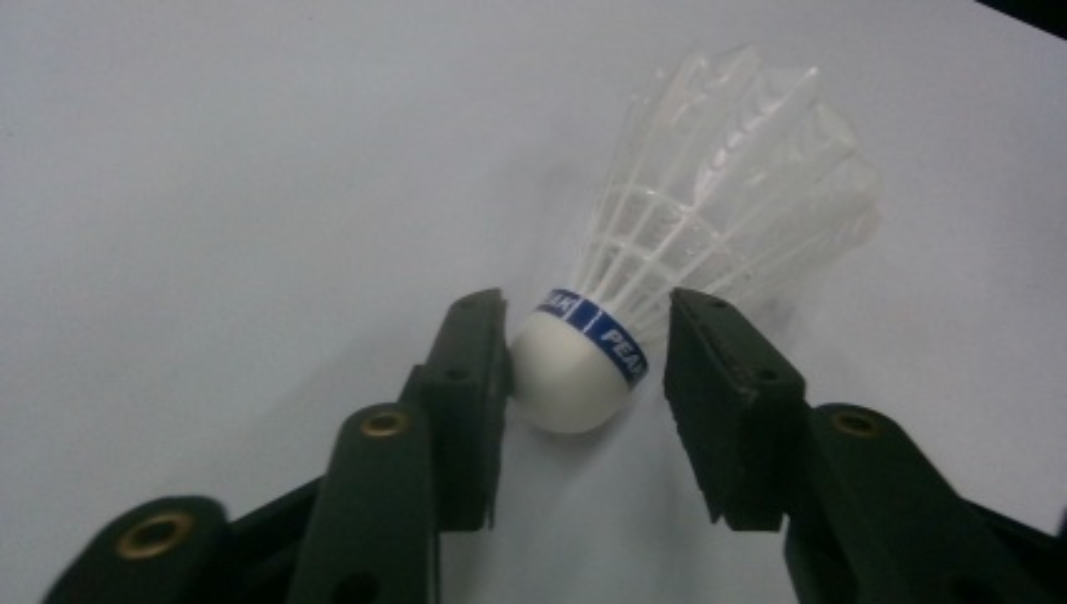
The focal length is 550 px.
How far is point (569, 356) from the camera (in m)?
0.09
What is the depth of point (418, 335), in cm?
12.2
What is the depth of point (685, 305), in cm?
8.9
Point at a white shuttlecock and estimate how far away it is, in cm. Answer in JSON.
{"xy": [743, 190], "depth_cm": 10.0}
